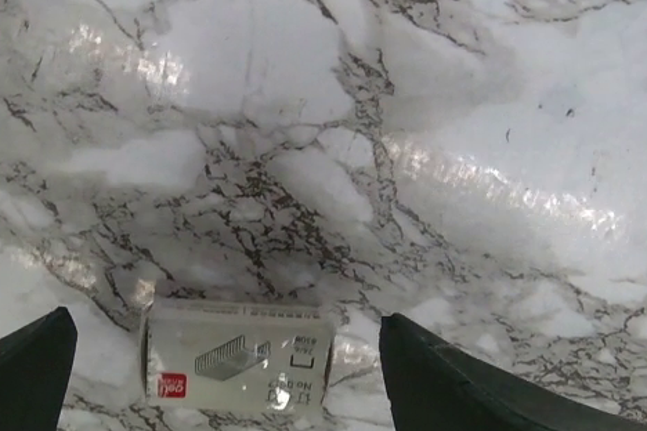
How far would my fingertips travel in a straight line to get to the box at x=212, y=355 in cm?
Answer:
1.7 cm
